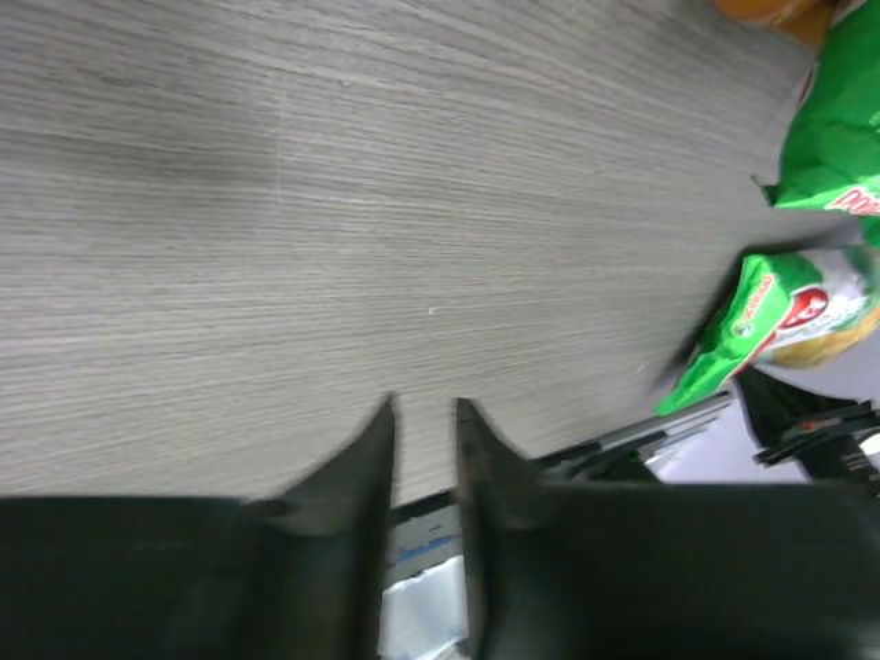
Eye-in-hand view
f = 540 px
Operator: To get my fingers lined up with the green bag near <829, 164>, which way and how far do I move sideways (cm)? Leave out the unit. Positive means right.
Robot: 12.5
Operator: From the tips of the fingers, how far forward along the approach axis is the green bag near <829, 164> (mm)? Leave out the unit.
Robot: 65
